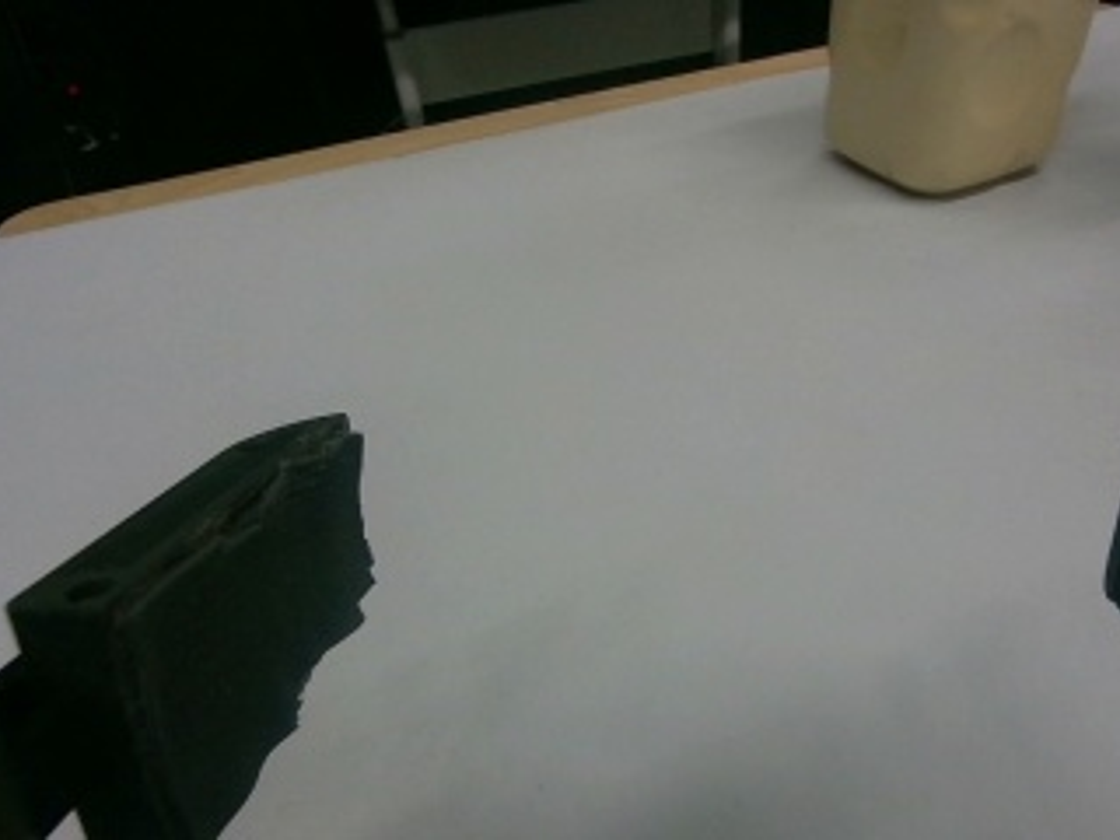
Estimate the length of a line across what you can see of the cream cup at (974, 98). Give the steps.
Real span ≈ 9.8 cm
Edge pixels: (827, 98), (1065, 98)
Span in the image = 1065 − 827 = 238 px
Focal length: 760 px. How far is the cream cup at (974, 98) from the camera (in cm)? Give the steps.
Depth = focal length × real span ÷ span in the image = 760 × 9.8 ÷ 238 = 31.3 cm
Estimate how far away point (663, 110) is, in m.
0.425
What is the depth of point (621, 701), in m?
0.158
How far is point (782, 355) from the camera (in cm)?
24.6
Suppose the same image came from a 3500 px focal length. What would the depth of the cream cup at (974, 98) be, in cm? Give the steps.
Depth = focal length × real span ÷ span in the image = 3500 × 9.8 ÷ 238 = 144.1 cm
